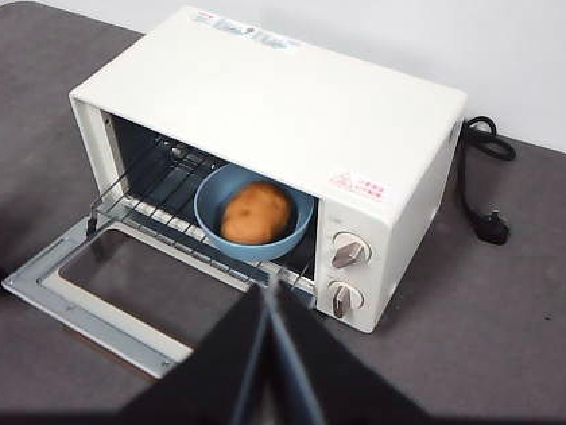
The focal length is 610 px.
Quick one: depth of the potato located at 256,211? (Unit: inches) about 23.3 inches
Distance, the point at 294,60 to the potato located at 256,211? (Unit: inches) about 7.4 inches
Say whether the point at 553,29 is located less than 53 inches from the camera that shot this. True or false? true
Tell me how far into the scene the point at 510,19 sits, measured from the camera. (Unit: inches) about 30.6 inches
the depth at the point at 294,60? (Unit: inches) about 26.2 inches
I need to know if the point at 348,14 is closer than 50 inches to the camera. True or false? true
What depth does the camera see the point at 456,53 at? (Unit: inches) about 33.1 inches
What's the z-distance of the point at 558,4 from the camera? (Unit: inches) about 29.0 inches
